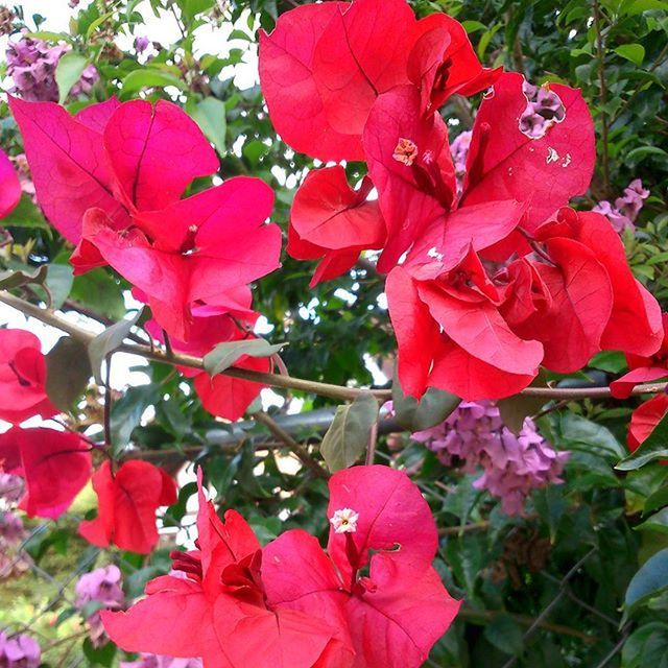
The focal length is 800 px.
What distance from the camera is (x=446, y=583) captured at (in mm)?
836

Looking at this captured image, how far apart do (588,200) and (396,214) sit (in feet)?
1.90

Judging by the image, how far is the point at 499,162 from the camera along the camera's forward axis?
344 millimetres

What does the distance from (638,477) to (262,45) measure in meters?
0.43

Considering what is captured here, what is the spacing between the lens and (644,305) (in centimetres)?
32

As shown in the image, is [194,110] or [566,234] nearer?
[566,234]

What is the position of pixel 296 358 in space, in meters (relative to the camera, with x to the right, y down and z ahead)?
(-0.05, 0.03, 1.10)

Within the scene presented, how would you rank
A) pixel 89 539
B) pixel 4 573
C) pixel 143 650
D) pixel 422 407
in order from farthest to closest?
pixel 4 573 → pixel 89 539 → pixel 422 407 → pixel 143 650

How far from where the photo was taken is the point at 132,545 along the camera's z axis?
0.62 m

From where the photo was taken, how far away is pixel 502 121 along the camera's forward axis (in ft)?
1.14

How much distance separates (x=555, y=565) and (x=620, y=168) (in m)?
0.44

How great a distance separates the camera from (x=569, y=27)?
923mm

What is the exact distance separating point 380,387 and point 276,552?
727 mm

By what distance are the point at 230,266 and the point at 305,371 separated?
73 centimetres

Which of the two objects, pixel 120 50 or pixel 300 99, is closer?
pixel 300 99

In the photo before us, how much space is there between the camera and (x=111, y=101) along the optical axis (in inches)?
15.4

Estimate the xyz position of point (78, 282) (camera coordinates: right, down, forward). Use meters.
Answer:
(-0.20, -0.04, 0.62)

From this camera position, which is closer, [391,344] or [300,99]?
[300,99]

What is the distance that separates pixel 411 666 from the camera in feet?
1.07

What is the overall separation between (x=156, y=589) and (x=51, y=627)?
0.88 meters

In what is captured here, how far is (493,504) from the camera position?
936 millimetres

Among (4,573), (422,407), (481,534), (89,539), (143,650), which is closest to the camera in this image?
(143,650)

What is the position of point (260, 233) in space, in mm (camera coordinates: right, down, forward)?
(-33, -45, 363)
